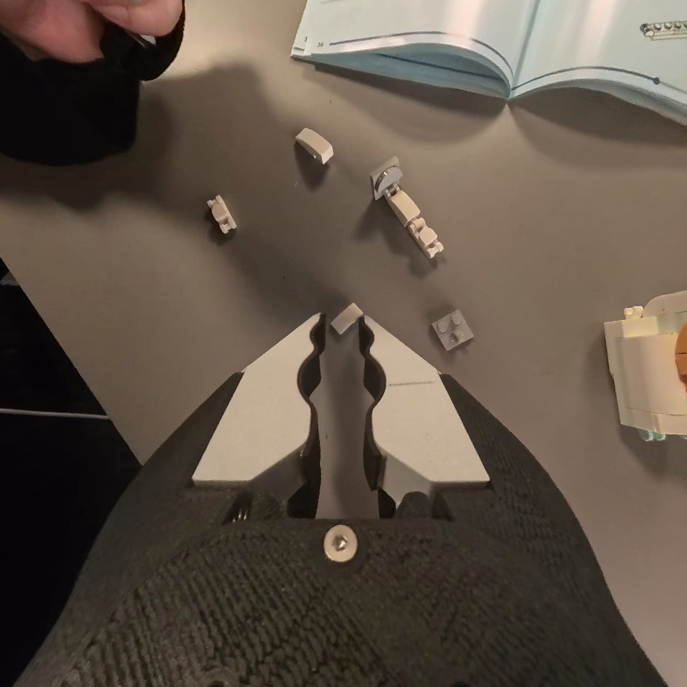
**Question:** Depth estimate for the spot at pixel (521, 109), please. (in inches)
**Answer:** 6.2in

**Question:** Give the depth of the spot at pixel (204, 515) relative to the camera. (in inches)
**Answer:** 2.3in

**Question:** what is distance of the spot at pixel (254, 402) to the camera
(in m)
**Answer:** 0.084m

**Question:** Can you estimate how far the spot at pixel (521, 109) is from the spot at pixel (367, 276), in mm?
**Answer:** 123mm

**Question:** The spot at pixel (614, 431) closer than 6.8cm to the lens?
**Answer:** no

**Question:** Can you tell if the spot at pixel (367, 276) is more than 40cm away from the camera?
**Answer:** no

